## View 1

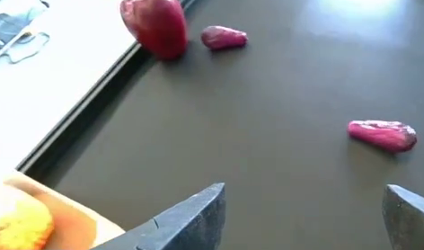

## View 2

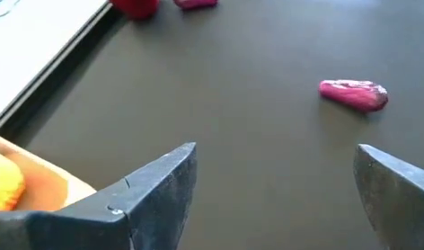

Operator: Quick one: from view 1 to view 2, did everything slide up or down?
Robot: up
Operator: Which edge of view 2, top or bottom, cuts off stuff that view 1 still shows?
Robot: top
